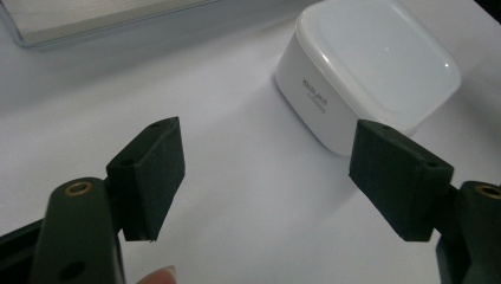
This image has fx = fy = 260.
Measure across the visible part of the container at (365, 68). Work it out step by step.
Actual span ≈ 12.8 cm
Edges: (304, 121), (415, 18)
Span in pixels = √((415 - 304)² + (121 - 18)²) = 151 px
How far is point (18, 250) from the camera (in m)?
0.062
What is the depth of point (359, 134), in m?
0.101
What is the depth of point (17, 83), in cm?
16.6
